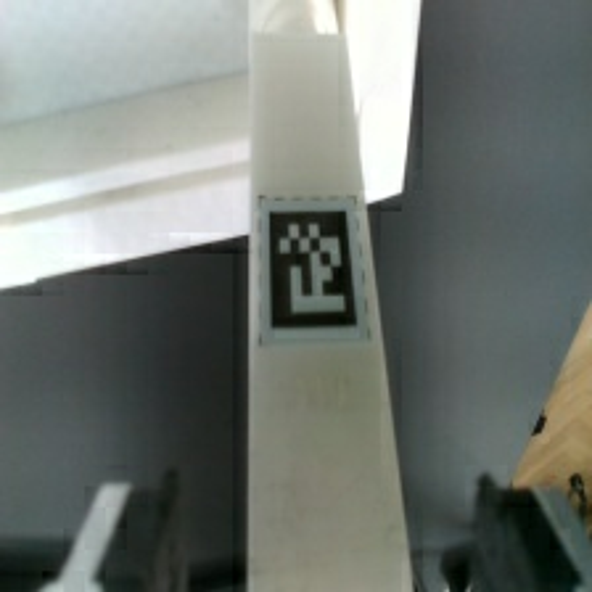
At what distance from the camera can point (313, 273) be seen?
0.367 feet

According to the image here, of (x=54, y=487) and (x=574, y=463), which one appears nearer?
(x=54, y=487)

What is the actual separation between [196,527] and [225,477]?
6.8 centimetres

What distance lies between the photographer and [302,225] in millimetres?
117

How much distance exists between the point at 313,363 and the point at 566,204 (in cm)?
22.1

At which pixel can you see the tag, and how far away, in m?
(313,265), 0.113 m

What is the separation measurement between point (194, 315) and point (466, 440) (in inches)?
10.15

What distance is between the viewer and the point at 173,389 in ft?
0.990

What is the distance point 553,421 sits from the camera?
2.656 meters

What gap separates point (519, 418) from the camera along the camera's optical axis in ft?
1.222

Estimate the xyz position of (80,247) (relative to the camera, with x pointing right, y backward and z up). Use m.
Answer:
(-0.101, -0.192, 0.011)

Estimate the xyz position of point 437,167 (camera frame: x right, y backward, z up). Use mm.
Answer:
(75, -229, 38)

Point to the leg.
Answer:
[313,424]

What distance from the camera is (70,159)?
17.9cm

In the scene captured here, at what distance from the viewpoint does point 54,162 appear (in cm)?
17.9

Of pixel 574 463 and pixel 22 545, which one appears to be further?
pixel 574 463

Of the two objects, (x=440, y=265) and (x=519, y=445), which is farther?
(x=519, y=445)

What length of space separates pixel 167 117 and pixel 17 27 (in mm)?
62

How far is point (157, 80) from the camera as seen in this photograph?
0.188 metres
